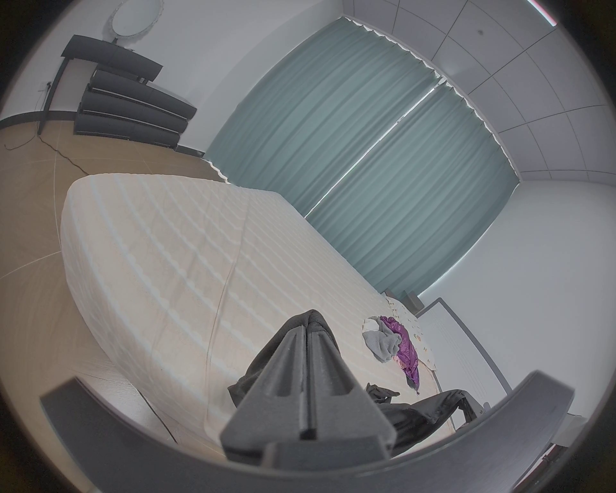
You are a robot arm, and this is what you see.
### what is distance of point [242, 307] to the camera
0.37 metres.

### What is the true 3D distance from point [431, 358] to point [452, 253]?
1.29 metres.

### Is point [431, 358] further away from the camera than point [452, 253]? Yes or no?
No.

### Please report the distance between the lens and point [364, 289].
1.25 metres.

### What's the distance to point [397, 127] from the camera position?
1.40 metres.

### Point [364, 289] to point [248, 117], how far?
2.29 metres.

